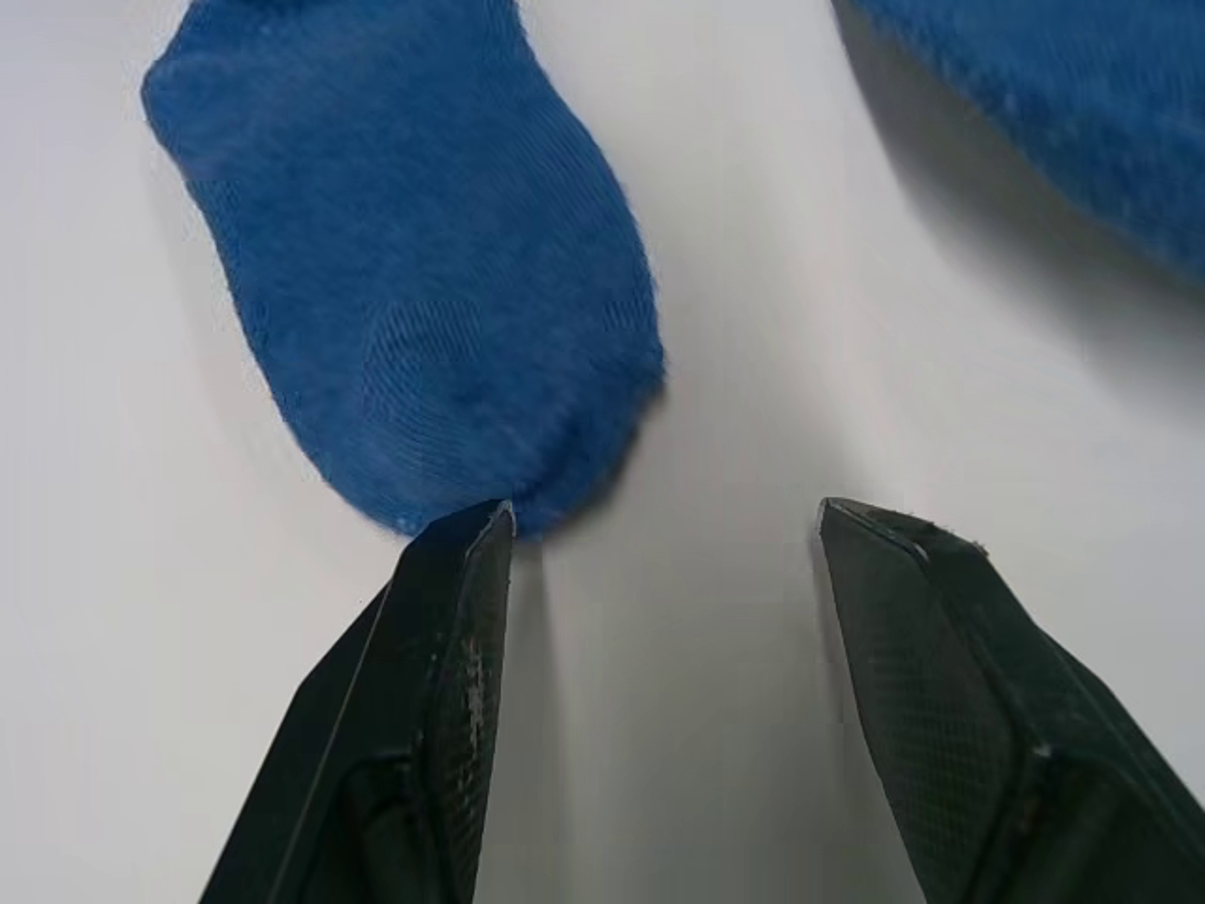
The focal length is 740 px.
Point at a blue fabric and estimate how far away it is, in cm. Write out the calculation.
Position in the image: (424, 230)
Opposite edges: (244, 322), (603, 162)
Size in the image = √((603 - 244)² + (322 - 162)²) = 393 px
Real size ≈ 6.7 cm
Depth = focal length × real size / size in the image = 740 × 6.7 / 393 = 12.6 cm
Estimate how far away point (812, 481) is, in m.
0.115
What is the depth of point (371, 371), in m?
0.113
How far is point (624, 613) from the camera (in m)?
0.116
